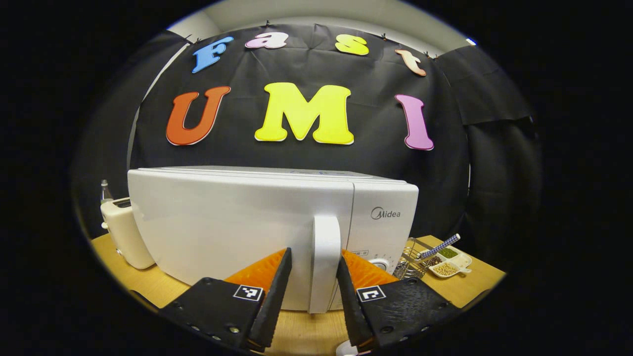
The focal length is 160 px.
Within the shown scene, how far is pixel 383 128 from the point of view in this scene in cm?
52.1

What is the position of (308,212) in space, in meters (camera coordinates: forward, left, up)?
(0.132, 0.005, -0.031)

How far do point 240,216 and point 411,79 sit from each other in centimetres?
94.6

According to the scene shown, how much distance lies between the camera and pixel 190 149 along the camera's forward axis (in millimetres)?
459

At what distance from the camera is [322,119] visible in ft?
1.703

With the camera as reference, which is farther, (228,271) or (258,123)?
(258,123)

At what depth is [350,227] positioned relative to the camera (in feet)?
0.441

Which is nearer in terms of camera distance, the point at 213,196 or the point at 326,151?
the point at 213,196

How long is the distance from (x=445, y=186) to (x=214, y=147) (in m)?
0.973

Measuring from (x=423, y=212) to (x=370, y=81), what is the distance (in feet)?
2.225

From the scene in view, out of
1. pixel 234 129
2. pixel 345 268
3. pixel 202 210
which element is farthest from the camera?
pixel 234 129

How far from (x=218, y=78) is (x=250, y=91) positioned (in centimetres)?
21.2

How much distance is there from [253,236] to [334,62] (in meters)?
0.777

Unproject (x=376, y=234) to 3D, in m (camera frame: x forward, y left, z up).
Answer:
(0.137, -0.060, -0.059)

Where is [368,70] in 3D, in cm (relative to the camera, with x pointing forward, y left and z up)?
(52.9, -25.1, 57.9)

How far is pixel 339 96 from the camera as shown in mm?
522

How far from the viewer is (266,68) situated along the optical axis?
49.2 centimetres

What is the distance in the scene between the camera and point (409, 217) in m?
0.137

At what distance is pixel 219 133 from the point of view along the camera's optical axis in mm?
479

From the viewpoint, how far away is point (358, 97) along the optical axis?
1.728 feet

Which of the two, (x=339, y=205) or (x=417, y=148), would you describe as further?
(x=417, y=148)

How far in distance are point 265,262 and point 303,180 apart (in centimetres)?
8.6

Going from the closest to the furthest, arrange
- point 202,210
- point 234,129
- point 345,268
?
point 345,268
point 202,210
point 234,129
